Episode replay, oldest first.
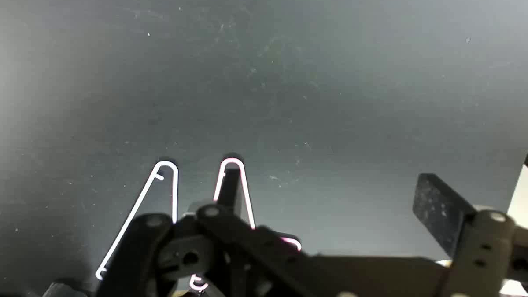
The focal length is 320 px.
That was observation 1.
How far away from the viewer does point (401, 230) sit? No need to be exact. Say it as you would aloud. Six hundred fifty-five millimetres.
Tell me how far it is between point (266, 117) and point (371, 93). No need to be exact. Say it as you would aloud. One hundred sixty-five millimetres.
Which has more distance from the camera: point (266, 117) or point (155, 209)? Point (155, 209).
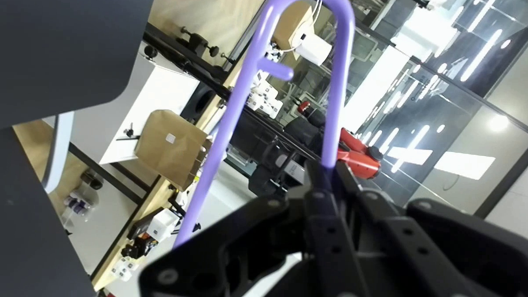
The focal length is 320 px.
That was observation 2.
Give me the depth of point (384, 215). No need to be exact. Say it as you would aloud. One hundred twelve millimetres.
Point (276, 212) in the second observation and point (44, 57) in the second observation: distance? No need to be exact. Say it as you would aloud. Six hundred thirty-seven millimetres.
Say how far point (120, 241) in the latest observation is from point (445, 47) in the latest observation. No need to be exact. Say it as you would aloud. Four thousand four hundred twelve millimetres.
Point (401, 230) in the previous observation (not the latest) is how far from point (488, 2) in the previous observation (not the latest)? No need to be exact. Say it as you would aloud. Four hundred twenty-eight millimetres.
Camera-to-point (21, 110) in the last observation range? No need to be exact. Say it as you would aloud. Six hundred seven millimetres.
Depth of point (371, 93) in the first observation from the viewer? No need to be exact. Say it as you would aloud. Four hundred ninety millimetres.
